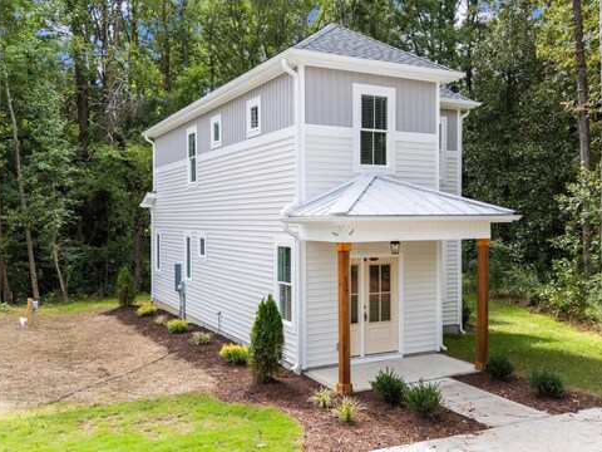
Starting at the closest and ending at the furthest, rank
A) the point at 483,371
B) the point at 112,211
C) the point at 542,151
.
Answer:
1. the point at 483,371
2. the point at 542,151
3. the point at 112,211

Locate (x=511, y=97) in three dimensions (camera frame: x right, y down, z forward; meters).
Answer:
(8.96, -5.48, 21.34)

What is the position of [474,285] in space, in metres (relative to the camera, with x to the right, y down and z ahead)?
(7.04, 2.41, 20.33)

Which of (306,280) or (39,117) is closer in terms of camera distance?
(306,280)

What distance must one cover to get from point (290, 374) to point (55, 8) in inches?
730

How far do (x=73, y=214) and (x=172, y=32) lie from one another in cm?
993

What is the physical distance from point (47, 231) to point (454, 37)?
63.8ft

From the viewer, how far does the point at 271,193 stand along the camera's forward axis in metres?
10.4

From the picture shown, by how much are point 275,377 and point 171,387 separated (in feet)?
5.87

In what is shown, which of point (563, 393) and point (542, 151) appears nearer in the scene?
point (563, 393)

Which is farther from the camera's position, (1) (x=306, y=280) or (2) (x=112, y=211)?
(2) (x=112, y=211)

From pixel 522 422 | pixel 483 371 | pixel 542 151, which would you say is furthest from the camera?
pixel 542 151

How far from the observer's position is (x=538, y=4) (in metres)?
18.9

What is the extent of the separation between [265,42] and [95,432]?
865 inches

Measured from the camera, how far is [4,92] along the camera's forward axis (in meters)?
20.3

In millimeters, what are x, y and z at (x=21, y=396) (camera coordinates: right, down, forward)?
(-4550, 2780, 8621)

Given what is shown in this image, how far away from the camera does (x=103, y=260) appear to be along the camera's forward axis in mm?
23519

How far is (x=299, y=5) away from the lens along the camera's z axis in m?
25.1

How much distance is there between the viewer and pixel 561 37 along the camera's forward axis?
15.6 metres

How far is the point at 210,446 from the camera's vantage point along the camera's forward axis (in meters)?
6.24

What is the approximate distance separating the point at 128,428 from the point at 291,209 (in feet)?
14.3

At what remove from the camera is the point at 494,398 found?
7.83m

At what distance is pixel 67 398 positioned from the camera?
27.8 feet
